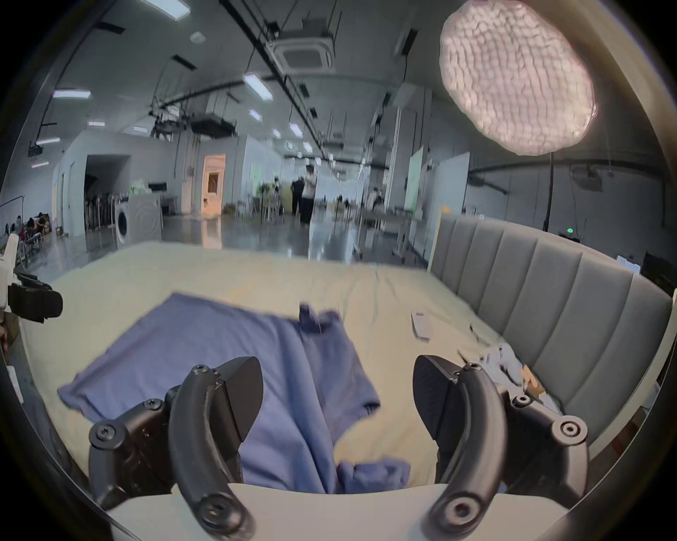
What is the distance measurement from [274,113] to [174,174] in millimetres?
4216

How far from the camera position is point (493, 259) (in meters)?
0.56

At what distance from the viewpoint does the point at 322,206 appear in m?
6.62

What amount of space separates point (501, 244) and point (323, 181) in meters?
7.24

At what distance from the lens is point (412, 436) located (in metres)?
0.23

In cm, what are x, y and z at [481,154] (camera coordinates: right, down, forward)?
(559.1, -455.0, 564.0)

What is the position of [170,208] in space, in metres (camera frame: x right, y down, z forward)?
(-6.046, -2.230, 5.299)

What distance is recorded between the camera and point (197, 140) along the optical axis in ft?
16.98

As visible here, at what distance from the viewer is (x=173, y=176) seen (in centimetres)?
501.2

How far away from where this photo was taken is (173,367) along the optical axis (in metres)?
0.27

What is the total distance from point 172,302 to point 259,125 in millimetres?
7837

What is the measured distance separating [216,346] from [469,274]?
86.9 cm

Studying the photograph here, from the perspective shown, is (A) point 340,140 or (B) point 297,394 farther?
(A) point 340,140

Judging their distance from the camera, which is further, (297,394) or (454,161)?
(454,161)

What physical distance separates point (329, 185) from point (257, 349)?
7.35 metres

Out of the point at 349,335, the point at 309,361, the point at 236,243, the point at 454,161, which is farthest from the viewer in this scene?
the point at 236,243

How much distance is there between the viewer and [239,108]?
16.013 feet

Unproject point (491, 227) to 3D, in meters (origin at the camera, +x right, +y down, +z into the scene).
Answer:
(0.556, -0.157, 0.585)

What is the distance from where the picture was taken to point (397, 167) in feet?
16.91

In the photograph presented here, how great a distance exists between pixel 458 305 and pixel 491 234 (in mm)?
296

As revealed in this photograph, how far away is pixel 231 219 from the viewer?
539.5cm

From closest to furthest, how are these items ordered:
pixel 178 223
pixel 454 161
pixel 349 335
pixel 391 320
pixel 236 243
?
pixel 349 335, pixel 391 320, pixel 454 161, pixel 236 243, pixel 178 223

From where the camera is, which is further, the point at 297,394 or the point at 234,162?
the point at 234,162
